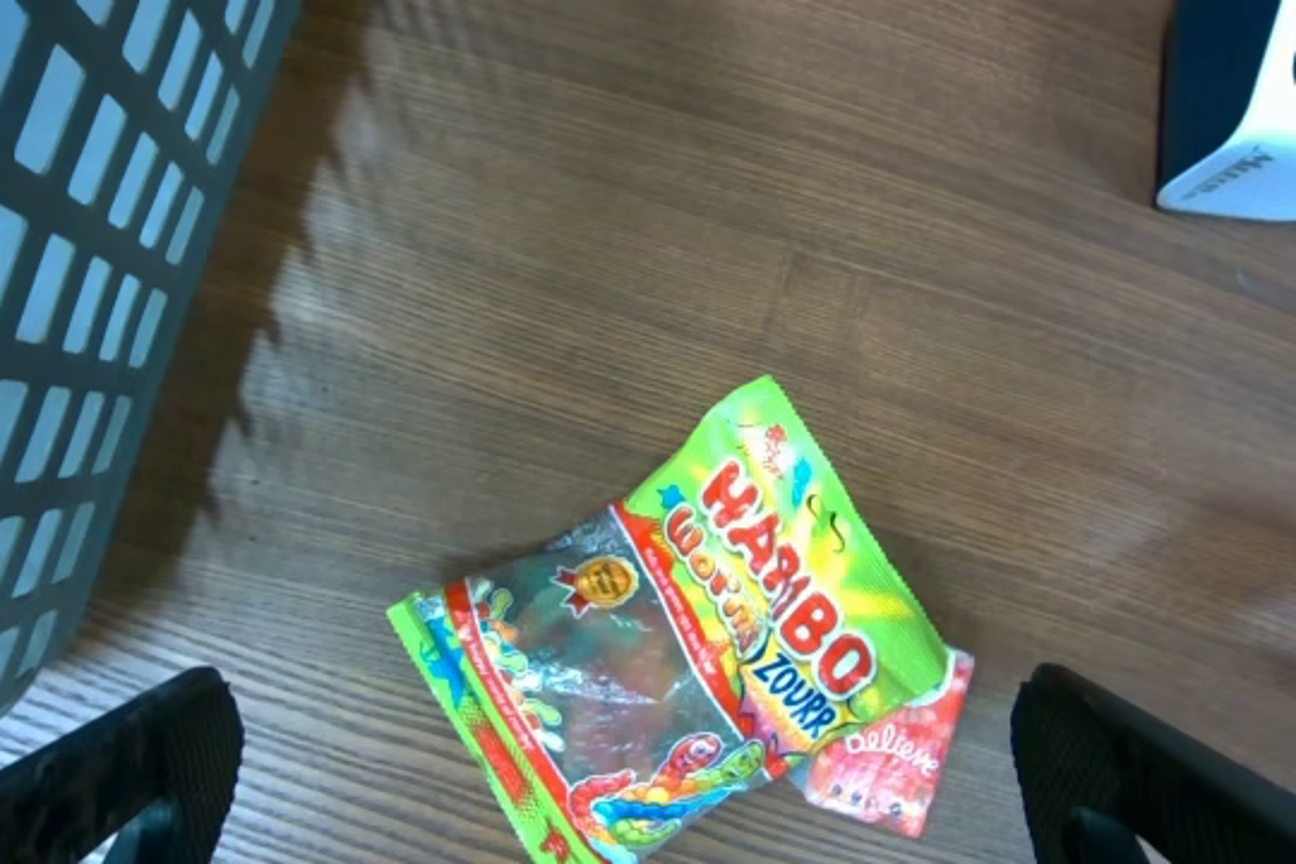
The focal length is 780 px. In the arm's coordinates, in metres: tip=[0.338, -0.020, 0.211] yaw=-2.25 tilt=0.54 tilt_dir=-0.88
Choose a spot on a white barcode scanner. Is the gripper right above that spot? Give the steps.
White barcode scanner: pixel (1282, 63)
Going straight down, the gripper lands at: (564, 560)
Gap right in the image ≈ 0.269 m
Gap up in the image ≈ 0.191 m
Image right, in the arm's axes = (cos(yaw), sin(yaw)) = (cos(-2.25), sin(-2.25)) = (-0.628, -0.778)
Image up, in the arm's axes = (-sin(yaw), cos(yaw)) = (0.778, -0.628)
Move = gap right * image right + gap up * image up = 0.269 * (-0.628, -0.778) + 0.191 * (0.778, -0.628) = (-0.020, -0.329) m
Goal = tip + move = (0.338, -0.020) + (-0.020, -0.329) = (0.318, -0.349) m
Length of the move = sqrt((-0.020)^2 + (-0.329)^2) = 0.330 m
Lined up (within 0.02 m)? 0.330 >= 0.02, so no
